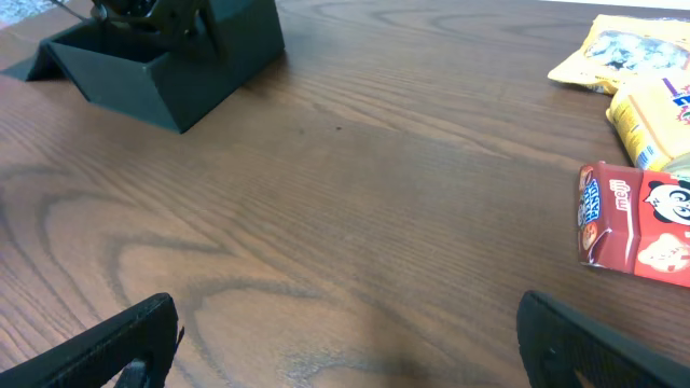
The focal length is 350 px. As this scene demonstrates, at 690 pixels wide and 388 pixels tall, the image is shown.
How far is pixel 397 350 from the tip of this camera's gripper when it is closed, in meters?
0.13

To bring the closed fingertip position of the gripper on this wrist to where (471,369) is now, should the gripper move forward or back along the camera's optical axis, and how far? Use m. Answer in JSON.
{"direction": "forward", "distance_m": 0.103}

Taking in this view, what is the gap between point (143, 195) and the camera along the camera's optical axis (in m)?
0.32

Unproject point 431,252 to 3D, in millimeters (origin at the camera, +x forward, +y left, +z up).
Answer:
(249, -64, -43)

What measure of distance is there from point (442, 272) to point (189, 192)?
0.756 ft

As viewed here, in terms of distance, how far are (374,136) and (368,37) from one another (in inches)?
8.39

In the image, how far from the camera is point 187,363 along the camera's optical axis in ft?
0.71

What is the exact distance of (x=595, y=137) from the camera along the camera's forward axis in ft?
1.00

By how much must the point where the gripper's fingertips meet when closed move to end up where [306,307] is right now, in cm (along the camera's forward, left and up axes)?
(13.8, 2.3, -4.2)

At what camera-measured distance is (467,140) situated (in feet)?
1.05

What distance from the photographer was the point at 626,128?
0.27 m

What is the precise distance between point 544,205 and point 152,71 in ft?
1.18

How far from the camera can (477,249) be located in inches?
9.72

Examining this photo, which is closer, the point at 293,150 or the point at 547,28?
the point at 293,150

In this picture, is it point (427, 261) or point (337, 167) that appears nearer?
point (427, 261)

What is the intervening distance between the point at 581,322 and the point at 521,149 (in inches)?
10.43

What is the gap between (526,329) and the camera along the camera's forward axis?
0.300 feet

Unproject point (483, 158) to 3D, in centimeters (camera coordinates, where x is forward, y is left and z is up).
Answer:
(30.4, -12.3, 2.9)

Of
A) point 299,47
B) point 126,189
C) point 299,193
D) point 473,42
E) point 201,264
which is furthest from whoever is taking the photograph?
point 299,47

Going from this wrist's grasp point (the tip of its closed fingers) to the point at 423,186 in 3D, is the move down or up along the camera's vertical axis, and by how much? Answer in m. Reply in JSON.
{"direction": "up", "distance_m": 0.039}

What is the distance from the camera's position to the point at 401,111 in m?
0.36

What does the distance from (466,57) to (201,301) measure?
0.39 m

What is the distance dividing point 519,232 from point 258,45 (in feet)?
1.19

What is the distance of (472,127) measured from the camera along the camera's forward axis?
0.33m

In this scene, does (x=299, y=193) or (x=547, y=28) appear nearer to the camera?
(x=299, y=193)

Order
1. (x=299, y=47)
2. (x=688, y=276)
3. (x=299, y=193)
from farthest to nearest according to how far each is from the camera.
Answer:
(x=299, y=47), (x=299, y=193), (x=688, y=276)

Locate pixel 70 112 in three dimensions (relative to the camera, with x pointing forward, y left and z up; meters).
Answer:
(0.442, 0.346, 0.102)
